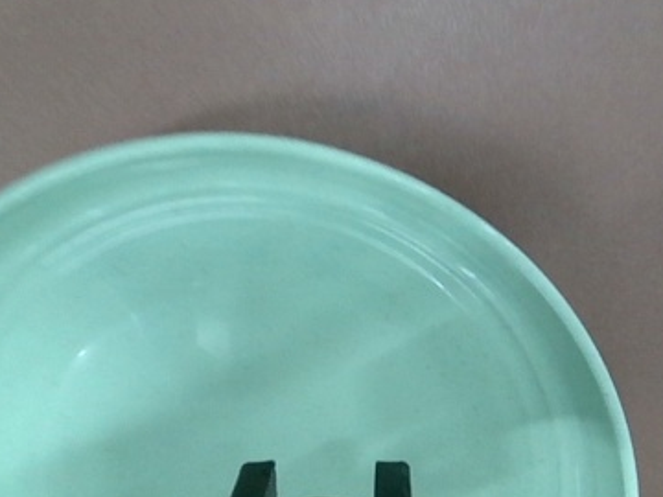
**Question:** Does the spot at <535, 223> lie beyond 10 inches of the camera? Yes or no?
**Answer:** no

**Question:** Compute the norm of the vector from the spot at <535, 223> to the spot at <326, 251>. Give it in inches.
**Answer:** 2.1

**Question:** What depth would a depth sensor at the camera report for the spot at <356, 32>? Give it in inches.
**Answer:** 6.8

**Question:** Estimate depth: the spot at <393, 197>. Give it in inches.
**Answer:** 6.4

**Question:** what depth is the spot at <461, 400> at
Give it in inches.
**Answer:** 7.3

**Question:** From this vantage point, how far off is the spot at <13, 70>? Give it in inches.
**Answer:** 7.1

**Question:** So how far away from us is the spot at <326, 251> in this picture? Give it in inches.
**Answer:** 7.1

